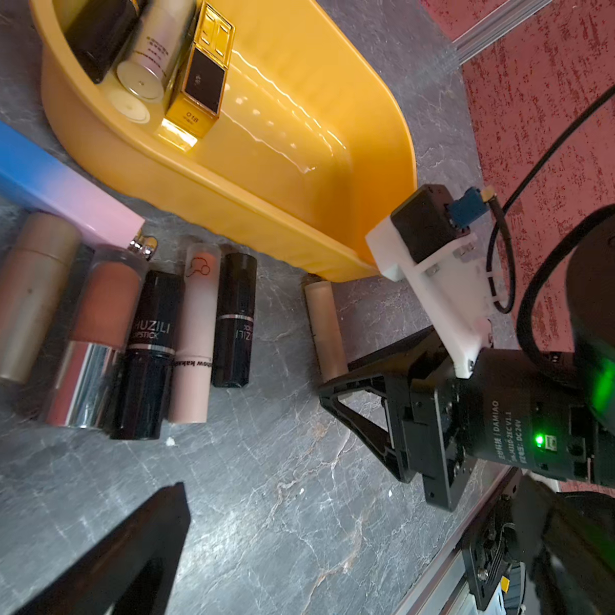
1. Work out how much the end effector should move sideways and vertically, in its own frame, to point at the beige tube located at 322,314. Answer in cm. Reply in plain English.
Shift 2.2 cm to the left and 3.5 cm down.
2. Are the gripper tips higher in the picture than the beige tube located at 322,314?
No.
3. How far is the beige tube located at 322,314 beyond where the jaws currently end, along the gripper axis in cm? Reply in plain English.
Something like 16.6 cm.
